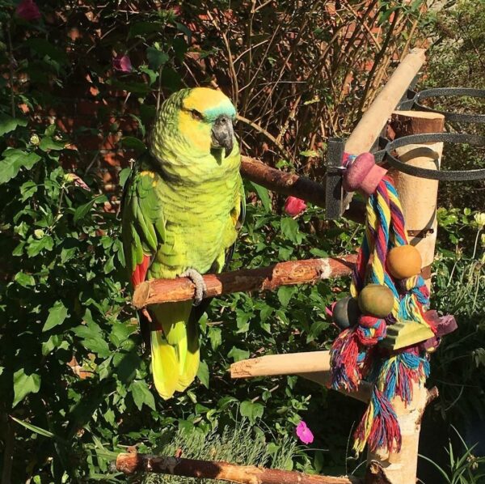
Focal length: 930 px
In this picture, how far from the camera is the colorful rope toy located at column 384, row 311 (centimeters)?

85.8

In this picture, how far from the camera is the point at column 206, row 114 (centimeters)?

117.6

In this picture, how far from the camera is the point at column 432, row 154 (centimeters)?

97.2

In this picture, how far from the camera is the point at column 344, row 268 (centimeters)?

106.3

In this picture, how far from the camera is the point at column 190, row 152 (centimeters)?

120.6

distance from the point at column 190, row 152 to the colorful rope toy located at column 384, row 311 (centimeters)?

43.8

